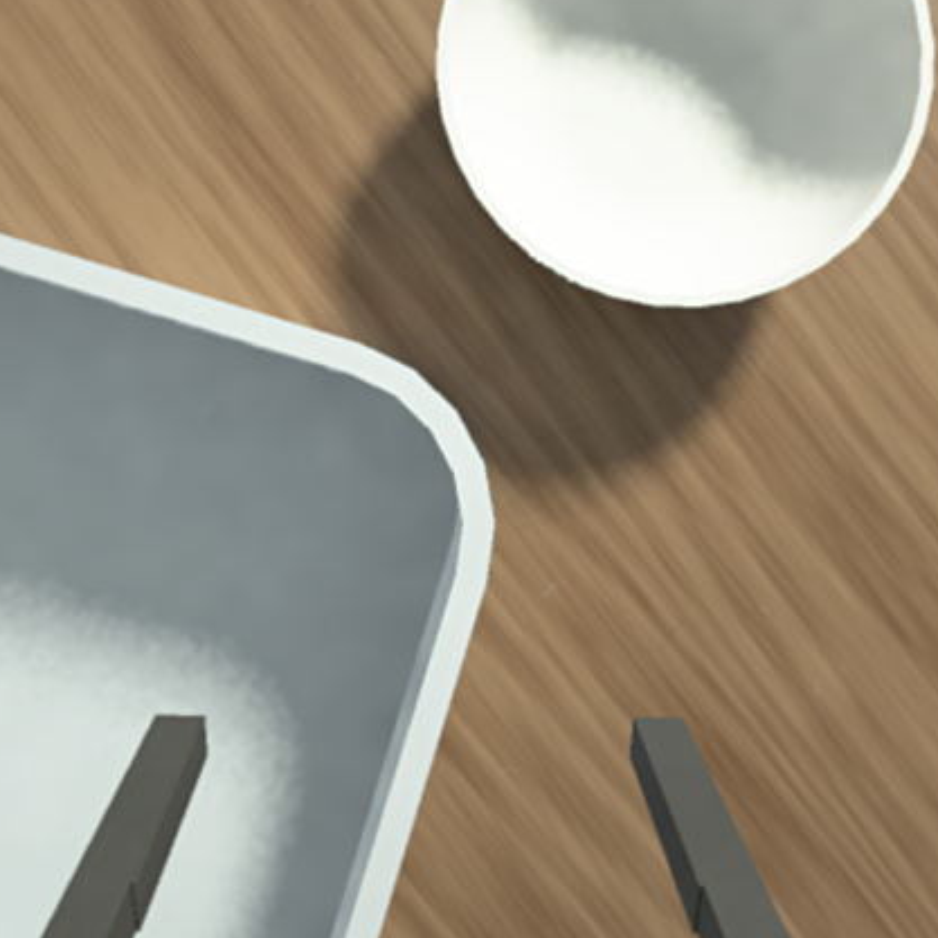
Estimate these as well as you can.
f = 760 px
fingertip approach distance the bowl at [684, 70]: 5.1 inches
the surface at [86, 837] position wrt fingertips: Left: 4.2 inches; down: 3.7 inches; forward: 2.7 inches
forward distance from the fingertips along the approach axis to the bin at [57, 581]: 3.6 inches
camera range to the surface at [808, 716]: 9.3 inches
